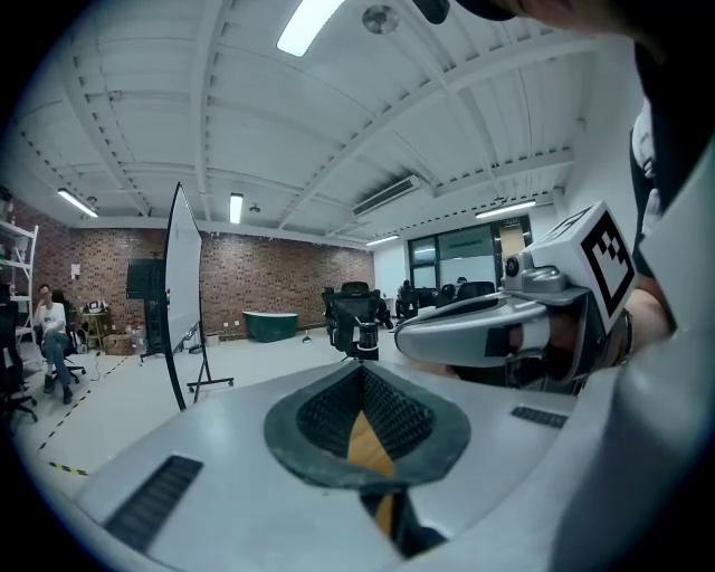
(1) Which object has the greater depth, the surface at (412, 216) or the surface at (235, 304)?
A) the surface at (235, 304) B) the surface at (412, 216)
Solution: B
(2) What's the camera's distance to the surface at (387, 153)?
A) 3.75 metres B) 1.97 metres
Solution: B
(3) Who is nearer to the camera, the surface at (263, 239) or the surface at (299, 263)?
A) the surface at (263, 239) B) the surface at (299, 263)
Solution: A
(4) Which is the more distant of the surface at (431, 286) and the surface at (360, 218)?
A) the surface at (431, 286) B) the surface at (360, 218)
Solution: A
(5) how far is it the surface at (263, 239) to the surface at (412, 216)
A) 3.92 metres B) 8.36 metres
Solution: A
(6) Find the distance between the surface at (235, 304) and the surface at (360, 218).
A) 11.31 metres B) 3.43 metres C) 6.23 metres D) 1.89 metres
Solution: B
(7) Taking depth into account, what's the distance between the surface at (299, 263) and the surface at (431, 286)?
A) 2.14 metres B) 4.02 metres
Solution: B
